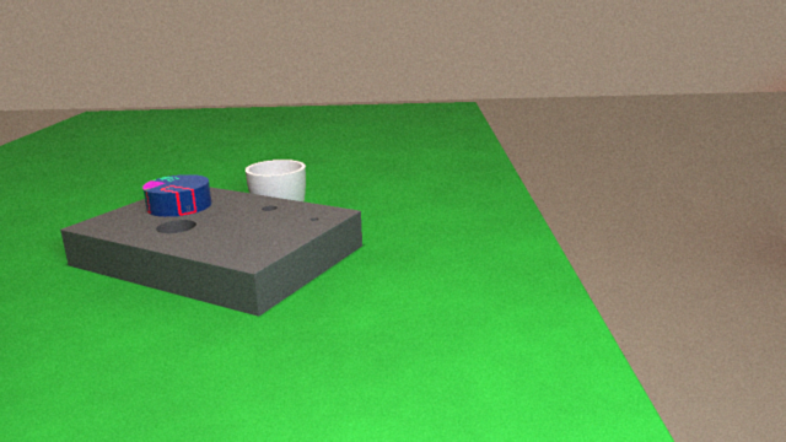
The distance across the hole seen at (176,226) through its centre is 1.2 in.
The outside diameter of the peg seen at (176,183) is 2.1 in.
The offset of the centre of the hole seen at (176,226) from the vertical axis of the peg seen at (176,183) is 2.0 in.
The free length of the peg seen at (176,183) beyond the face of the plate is 0.8 in.
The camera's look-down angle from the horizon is 20 deg.
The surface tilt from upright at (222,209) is 90 deg.
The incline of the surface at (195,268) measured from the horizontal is 89 deg.
